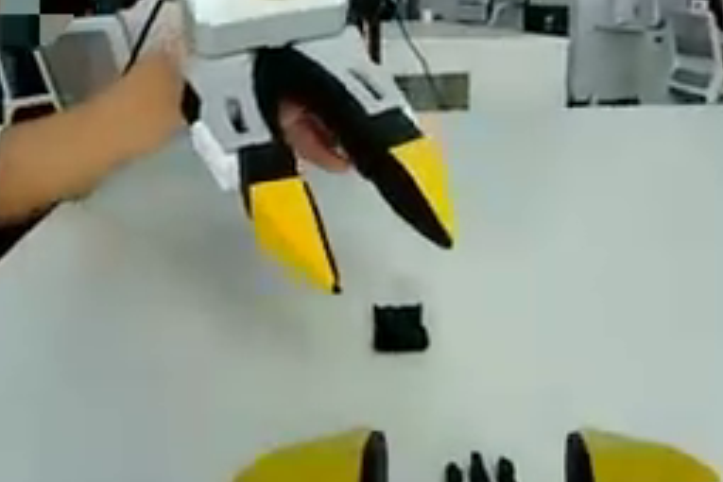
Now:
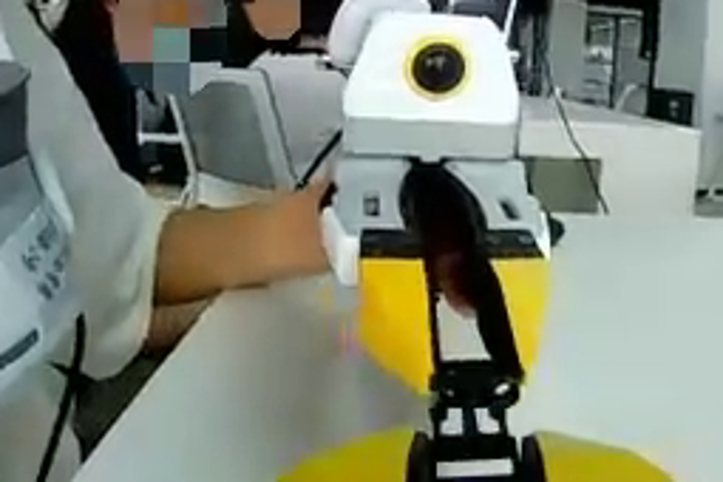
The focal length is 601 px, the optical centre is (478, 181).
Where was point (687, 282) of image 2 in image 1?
[504, 160]
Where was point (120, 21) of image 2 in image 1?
out of view
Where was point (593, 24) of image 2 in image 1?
out of view
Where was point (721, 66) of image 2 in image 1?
out of view
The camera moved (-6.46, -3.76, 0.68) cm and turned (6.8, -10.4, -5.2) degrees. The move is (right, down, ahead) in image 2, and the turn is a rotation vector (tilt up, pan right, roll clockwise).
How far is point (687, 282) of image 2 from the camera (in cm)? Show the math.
Same point in image 1: (504, 160)
Lens distortion: too large to triangulate
Depth by eye ≈ 47.2 cm
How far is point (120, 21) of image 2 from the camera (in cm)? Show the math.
Same point in image 1: out of view, so can't triangulate
Depth by eye ≈ 66.5 cm
